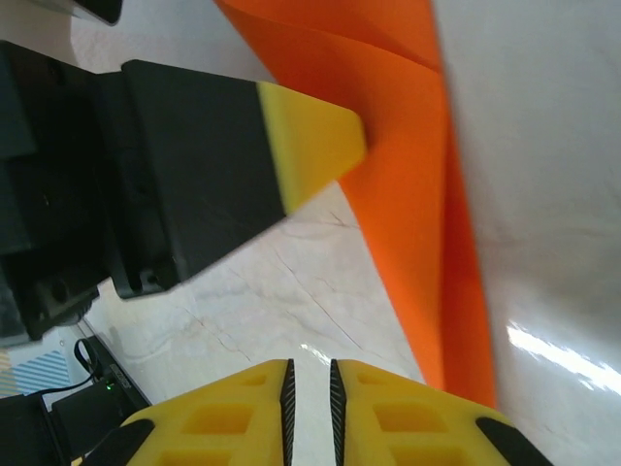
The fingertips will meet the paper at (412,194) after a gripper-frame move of 1.3 inches right, 1.2 inches up and 1.8 inches forward.
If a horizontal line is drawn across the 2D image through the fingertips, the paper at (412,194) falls above it.
